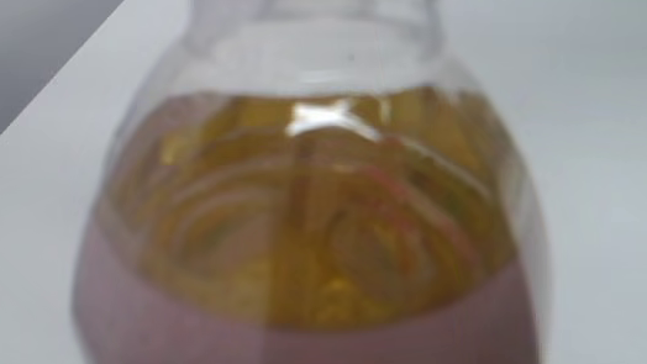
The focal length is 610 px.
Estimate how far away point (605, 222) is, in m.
0.269
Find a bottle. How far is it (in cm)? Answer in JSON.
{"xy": [299, 202], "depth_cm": 32.4}
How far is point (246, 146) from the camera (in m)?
0.360
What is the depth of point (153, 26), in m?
0.522
